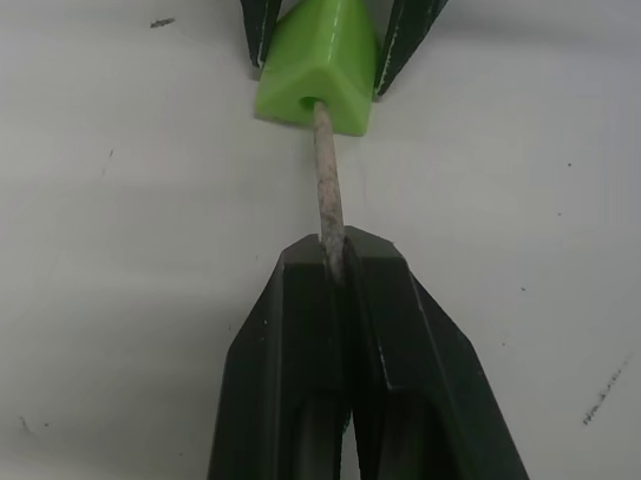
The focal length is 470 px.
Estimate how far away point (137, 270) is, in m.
0.112
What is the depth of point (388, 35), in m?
0.120
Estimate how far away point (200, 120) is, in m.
0.129
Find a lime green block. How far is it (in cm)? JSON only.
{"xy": [322, 51], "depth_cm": 11.1}
